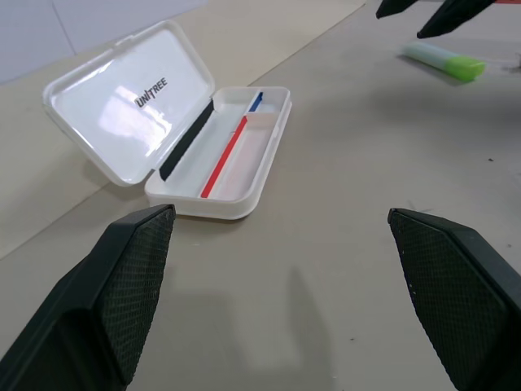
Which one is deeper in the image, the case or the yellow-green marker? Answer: The yellow-green marker
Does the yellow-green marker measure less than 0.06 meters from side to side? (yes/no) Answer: Yes
